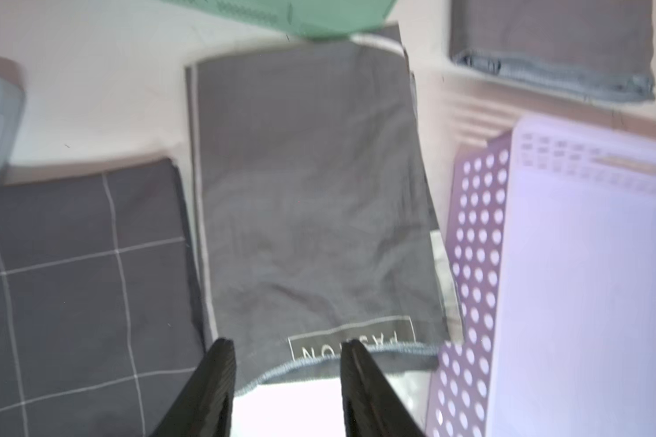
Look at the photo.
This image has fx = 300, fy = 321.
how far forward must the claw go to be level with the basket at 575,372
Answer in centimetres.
11.6
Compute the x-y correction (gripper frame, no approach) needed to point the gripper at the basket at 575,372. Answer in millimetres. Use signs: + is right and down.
278, 187
